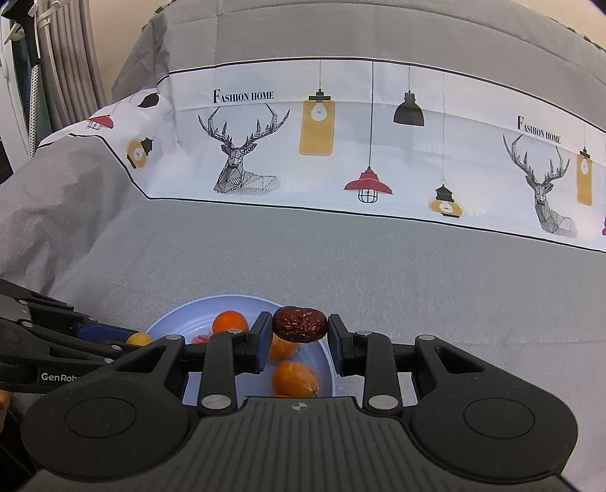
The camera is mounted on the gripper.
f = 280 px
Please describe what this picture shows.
A black robotic gripper holds a wrinkled dark red date between its fingertips, in front of a light blue plate of orange items on a grey cloth printed with deer and lamps.

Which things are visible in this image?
A black gripper, a wrinkled dark red date, a light blue plate with orange items, part of another black robotic device, and a grey patterned cloth are visible.

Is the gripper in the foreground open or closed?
Partly open, around an object.

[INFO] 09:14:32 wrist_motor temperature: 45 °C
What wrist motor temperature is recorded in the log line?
The recorded wrist motor temperature is 45 °C.

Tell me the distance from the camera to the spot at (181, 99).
20.2 inches

